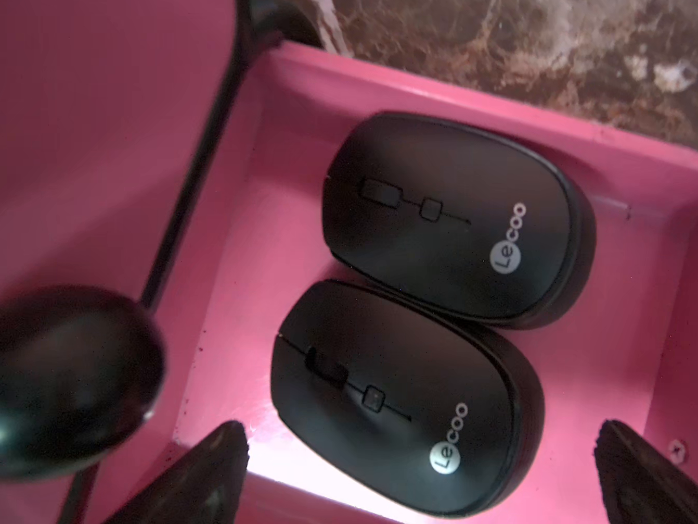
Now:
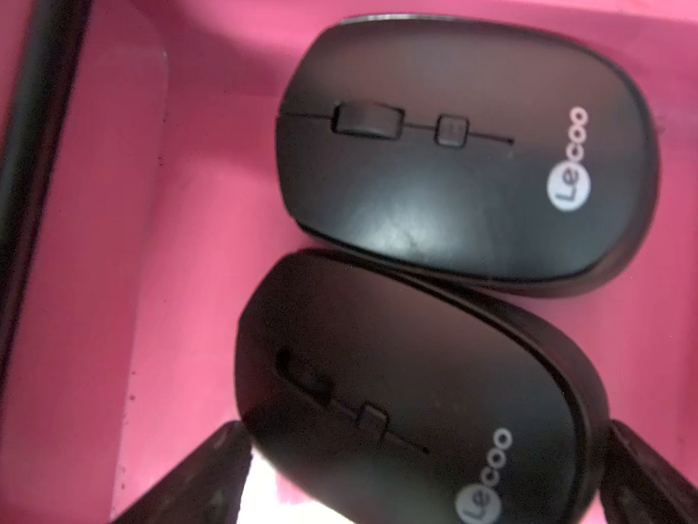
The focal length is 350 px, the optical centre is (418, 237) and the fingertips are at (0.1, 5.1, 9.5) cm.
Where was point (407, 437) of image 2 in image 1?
[397, 409]
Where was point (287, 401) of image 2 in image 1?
[311, 384]
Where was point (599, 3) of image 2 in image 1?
[579, 132]
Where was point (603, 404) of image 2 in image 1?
[539, 406]
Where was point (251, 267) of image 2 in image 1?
[299, 267]
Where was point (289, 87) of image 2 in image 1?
[344, 144]
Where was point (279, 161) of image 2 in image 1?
[324, 198]
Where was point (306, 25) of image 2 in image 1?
[366, 104]
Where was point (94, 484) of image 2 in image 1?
[168, 407]
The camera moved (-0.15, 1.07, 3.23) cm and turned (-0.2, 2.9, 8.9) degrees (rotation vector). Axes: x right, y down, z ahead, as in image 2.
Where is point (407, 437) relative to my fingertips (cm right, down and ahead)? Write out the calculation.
Same point in image 1: (397, 409)
Lens distortion: small, but non-square pixels can throw off triangulation
Depth by eye ≈ 7.9 cm
Right of the camera ≈ -0.3 cm
Down from the camera ≈ 4.2 cm
Offset = (right, down, depth) − fingertips = (-0.3, 4.2, 7.9) − (0.1, 5.1, 9.5) = (-0.4, -0.9, -1.6) cm
Between the fingers? maybe
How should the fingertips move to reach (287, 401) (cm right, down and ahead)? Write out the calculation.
Same point in image 1: (311, 384)
Lens distortion: small
Without the rotation = (311, 384) rotated by (0.2, -2.9, -8.9) degrees = (316, 401)
Parallax in x = 316 − 287 = 29 px
Pixels from centre = 316 − 418 = -102 px
Depth = (focal length × move right − pixels from centre × move ahead) / parallax = (350 × (-0.15) − (-102) × 3.23) / 29 = (-52.5 − (-329.46)) / 29 = 276.96 / 29 = 9.6 cm
Right of the camera ≈ -3.6 cm
Down from the camera ≈ 4.2 cm
Offset = (right, down, depth) − fingertips = (-3.6, 4.2, 9.6) − (0.1, 5.1, 9.5) = (-3.7, -0.9, 0.1) cm
Between the fingers? maybe
